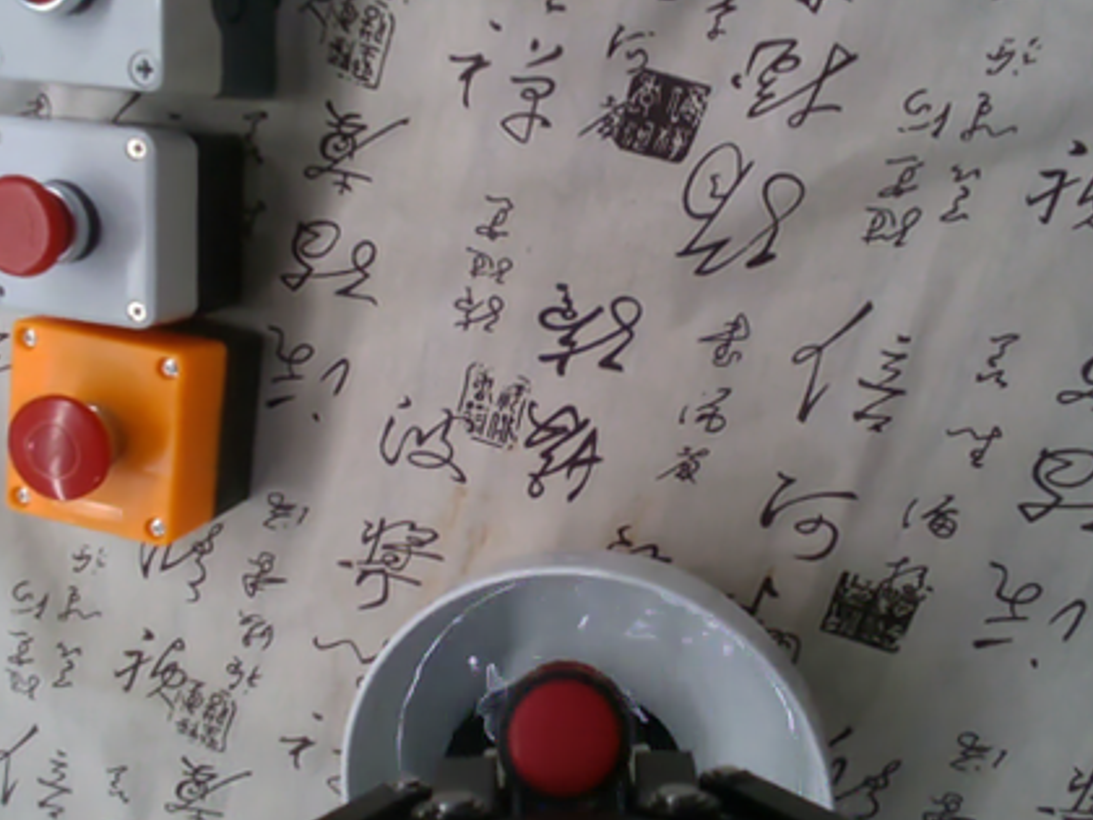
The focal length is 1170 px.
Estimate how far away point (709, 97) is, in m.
0.44
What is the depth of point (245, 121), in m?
0.48
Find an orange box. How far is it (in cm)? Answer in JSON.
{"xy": [128, 456], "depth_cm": 45.4}
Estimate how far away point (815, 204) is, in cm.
43.1
